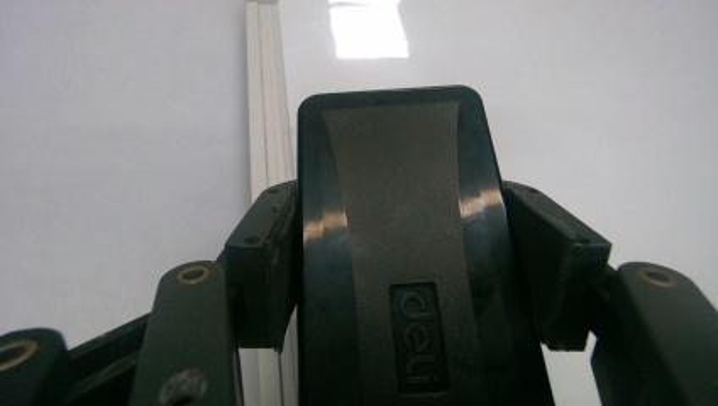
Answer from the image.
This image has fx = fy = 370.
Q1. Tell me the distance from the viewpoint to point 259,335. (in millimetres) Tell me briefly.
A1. The distance between the lens and point 259,335 is 72 millimetres.

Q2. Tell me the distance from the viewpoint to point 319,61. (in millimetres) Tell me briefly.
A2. The distance between the lens and point 319,61 is 186 millimetres.

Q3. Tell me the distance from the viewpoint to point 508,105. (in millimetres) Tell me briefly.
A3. The distance between the lens and point 508,105 is 185 millimetres.

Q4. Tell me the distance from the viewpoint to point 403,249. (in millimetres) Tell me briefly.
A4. The distance between the lens and point 403,249 is 79 millimetres.

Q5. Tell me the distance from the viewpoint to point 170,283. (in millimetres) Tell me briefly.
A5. The distance between the lens and point 170,283 is 63 millimetres.

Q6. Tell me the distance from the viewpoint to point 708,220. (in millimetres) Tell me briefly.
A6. The distance between the lens and point 708,220 is 163 millimetres.

